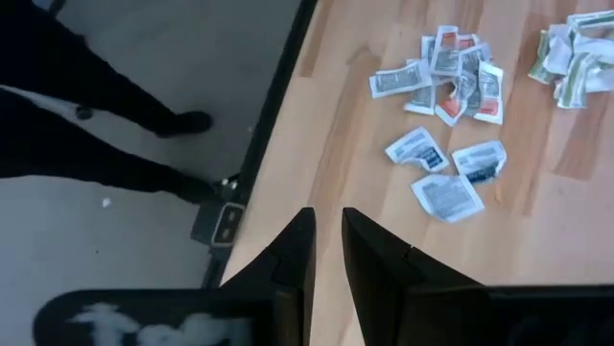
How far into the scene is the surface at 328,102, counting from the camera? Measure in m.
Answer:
0.35 meters
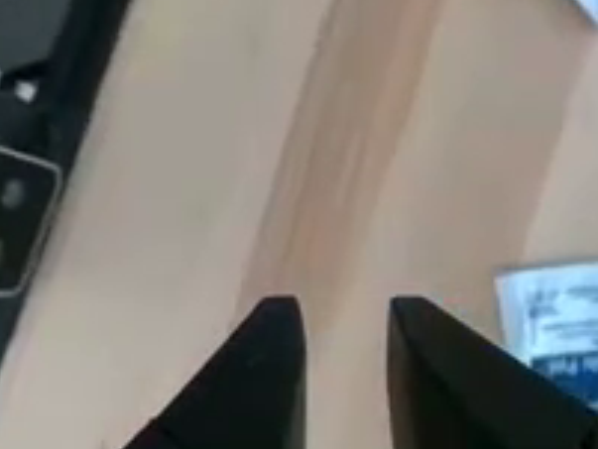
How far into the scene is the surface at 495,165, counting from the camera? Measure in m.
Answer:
0.28 meters
